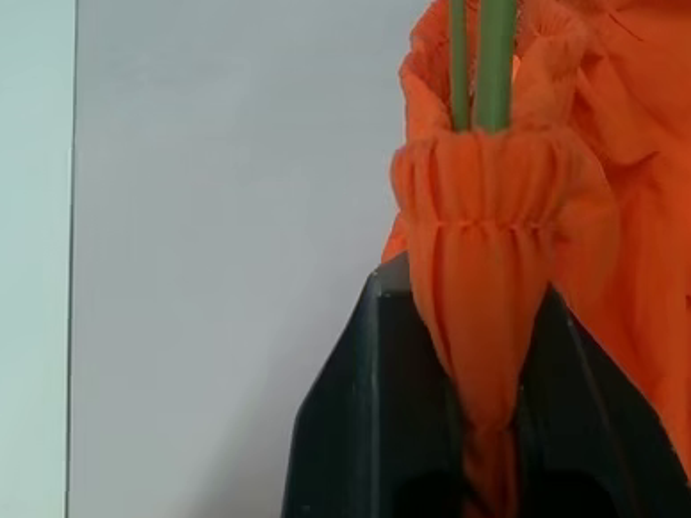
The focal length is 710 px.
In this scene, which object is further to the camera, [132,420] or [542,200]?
[132,420]

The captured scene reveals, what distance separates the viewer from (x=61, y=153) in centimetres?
36.0

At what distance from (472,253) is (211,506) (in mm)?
228

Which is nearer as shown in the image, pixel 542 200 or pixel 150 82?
pixel 542 200

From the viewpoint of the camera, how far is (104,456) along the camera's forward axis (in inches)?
11.32

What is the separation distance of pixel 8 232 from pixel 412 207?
0.338 m

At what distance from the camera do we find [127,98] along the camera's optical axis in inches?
14.07

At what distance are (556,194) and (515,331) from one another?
0.043 ft

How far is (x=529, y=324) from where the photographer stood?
0.212 feet

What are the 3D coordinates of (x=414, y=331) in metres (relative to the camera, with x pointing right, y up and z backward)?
(0.006, -0.007, -0.065)

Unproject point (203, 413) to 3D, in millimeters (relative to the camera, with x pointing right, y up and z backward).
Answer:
(-55, -60, -277)

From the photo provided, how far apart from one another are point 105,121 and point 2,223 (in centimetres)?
7.3

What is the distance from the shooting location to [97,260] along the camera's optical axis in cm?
32.6

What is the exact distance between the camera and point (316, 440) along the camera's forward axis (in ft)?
0.200

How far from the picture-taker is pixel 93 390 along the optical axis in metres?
0.301

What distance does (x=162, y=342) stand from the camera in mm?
296

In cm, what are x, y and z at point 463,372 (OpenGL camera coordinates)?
(1.1, -1.0, -6.4)

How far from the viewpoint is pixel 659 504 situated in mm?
58

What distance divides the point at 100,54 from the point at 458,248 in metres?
0.362

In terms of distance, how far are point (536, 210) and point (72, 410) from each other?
0.281 meters

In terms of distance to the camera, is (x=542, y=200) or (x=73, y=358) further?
(x=73, y=358)
